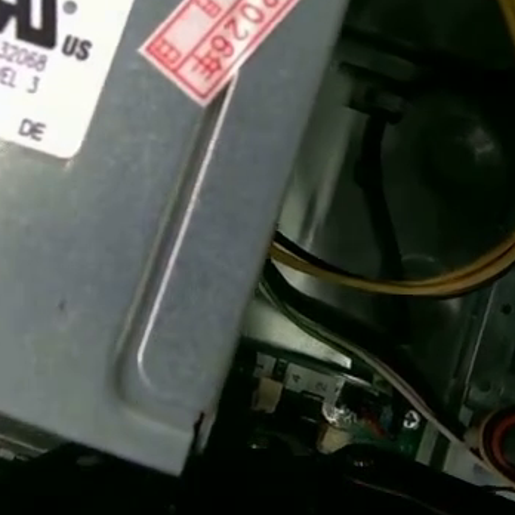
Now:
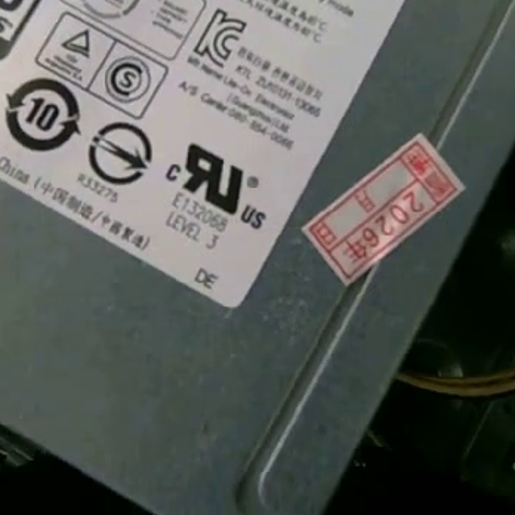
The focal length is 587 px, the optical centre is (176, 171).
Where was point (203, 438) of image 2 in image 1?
[62, 318]
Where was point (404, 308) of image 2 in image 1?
[278, 121]
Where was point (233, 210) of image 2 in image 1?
[51, 44]
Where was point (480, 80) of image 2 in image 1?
out of view
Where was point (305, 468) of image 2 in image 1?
[191, 331]
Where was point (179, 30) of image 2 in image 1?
out of view
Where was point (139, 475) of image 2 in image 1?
out of view
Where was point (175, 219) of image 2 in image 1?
out of view
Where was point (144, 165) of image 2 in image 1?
out of view
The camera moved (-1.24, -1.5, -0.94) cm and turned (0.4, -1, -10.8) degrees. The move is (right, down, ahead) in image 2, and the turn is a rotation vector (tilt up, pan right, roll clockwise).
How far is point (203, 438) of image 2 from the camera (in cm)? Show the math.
Match in image 1: (62, 318)
Lens distortion: small
Without the rotation = (62, 318) rotated by (-0.4, 1, 10.8) degrees = (47, 299)
Shift in x = 47 - 203 = -156 px
Pixels from centre = 47 - 176 = -129 px
Depth = (focal length * move right - pixels from centre * move ahead) / shift = (587 * (-1.24) - (-129) * (-0.94)) / (-156) = (-727.88 - 121.26) / (-156) = -849.14 / (-156) = 5.4 cm
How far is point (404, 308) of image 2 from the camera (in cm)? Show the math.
Match in image 1: (278, 121)
Lens distortion: small
Without the rotation = (278, 121) rotated by (-0.4, 1, 10.8) degrees = (296, 146)
Shift in y = 146 - 308 = -162 px
Pixels from centre = 146 - 171 = -25 px
Depth = (focal length * move down - pixels from centre * move ahead) / shift = (587 * (-1.5) - (-25) * (-0.94)) / (-162) = (-880.5 - 23.5) / (-162) = -904 / (-162) = 5.6 cm
